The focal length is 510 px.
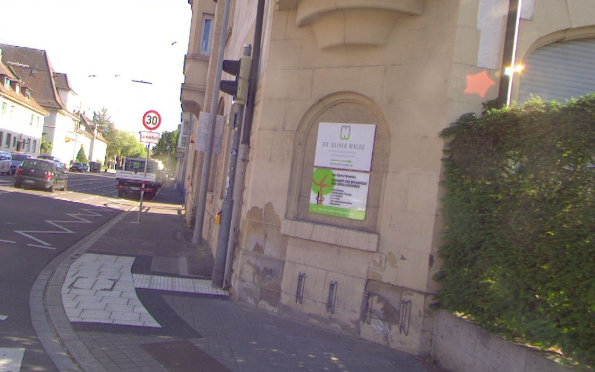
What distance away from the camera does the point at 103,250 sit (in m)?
9.04

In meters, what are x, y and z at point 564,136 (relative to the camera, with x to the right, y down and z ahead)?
(1.90, -0.35, 4.03)

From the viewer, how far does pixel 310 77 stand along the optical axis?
6130 mm

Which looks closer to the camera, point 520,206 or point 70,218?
point 520,206

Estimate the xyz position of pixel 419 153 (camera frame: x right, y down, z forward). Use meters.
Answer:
(1.22, -0.32, 5.48)

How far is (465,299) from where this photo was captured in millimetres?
4818

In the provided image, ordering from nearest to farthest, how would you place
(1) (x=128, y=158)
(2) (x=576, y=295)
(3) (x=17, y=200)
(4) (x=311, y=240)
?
(2) (x=576, y=295) → (4) (x=311, y=240) → (3) (x=17, y=200) → (1) (x=128, y=158)

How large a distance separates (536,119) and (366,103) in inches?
74.4

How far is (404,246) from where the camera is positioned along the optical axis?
18.0 feet

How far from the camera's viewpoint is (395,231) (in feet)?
18.2

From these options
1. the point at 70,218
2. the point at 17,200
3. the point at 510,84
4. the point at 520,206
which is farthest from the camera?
the point at 17,200

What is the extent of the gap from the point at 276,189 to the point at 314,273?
42.8 inches

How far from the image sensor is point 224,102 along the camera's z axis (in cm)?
1190

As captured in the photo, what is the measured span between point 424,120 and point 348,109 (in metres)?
0.92

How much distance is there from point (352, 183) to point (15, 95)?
5458 cm

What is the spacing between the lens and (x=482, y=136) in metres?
5.06

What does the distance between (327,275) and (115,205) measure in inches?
666

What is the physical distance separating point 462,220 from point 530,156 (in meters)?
0.87

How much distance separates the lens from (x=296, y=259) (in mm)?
6079

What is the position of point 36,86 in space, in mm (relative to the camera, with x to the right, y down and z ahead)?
(-38493, -14116, 71096)

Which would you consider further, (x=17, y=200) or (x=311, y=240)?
(x=17, y=200)

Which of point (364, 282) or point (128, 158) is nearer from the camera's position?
point (364, 282)

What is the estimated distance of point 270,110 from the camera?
6.40 meters
